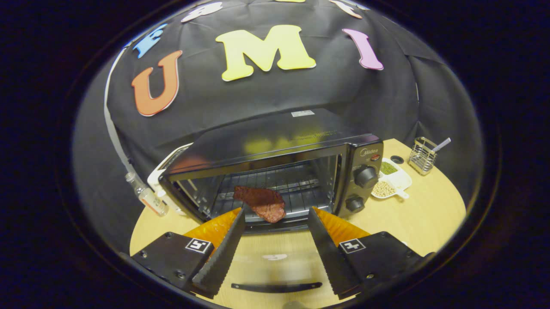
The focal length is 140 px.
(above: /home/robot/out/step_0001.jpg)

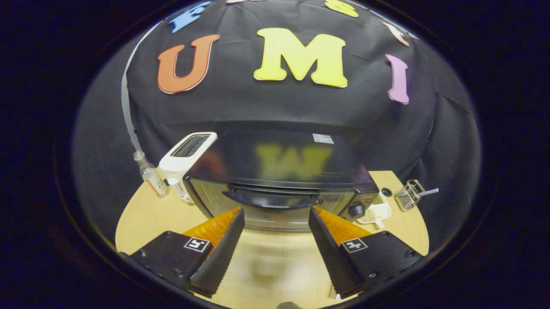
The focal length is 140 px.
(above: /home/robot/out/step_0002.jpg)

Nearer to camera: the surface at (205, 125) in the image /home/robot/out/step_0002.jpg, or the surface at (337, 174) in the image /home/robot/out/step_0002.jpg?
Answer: The surface at (337, 174) in the image /home/robot/out/step_0002.jpg.
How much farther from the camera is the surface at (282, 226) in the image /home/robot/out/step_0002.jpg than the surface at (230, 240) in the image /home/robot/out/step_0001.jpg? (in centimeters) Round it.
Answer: 17cm.
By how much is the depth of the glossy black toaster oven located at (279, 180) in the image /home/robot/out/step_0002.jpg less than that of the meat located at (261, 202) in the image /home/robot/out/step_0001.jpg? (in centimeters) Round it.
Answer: 4cm.
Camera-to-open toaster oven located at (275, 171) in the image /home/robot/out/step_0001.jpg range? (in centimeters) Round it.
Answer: 36cm.
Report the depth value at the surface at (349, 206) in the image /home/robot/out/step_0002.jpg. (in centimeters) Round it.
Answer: 20cm.
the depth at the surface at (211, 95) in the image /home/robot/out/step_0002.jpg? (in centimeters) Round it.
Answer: 43cm.
